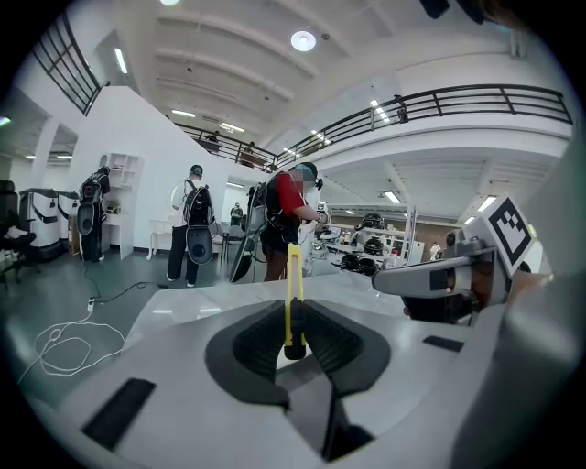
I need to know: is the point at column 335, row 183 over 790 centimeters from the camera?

no

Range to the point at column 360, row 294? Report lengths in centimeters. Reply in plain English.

The distance from the camera to the point at column 360, row 294 is 60.4 centimeters.

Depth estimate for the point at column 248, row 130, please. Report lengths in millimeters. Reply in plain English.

From the lens, the point at column 248, row 130 is about 5611 millimeters away.

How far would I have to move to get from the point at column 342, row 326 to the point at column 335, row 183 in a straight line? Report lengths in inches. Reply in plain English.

The real-world distance between the point at column 342, row 326 and the point at column 335, row 183 is approximately 180.7 inches.

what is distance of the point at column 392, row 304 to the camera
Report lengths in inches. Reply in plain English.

Looking through the camera, the point at column 392, row 304 is about 20.0 inches away.

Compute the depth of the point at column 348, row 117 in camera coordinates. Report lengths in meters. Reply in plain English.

Seen from the camera, the point at column 348, row 117 lies at a depth of 2.500 meters.

